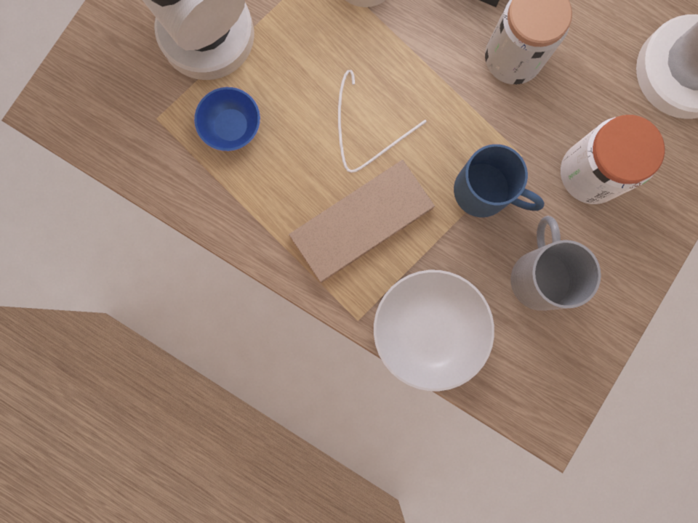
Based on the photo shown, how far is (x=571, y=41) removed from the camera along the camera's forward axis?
3.024 ft

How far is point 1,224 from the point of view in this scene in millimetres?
1781

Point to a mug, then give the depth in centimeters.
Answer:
[494, 182], 89.4 centimeters

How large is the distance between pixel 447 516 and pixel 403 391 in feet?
1.08

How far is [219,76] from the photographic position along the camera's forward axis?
90.2 centimetres

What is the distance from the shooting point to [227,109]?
90.2 centimetres

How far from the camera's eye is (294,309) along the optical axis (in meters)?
1.76

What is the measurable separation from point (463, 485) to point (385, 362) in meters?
1.02

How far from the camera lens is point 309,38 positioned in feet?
3.01

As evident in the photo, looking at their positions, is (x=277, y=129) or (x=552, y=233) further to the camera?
(x=277, y=129)

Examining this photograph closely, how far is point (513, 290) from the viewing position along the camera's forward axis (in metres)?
0.88

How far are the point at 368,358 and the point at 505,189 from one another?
0.94 meters

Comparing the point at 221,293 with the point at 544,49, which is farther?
the point at 221,293

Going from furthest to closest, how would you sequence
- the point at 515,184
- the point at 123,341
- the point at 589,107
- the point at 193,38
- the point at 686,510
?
the point at 686,510 > the point at 123,341 > the point at 589,107 > the point at 515,184 > the point at 193,38

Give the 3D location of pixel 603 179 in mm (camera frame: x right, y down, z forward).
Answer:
(301, -97, 793)

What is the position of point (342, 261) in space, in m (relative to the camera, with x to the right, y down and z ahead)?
(-0.009, 0.000, 0.865)

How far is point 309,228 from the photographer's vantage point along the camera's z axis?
86.9cm

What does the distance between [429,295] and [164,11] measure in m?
0.47
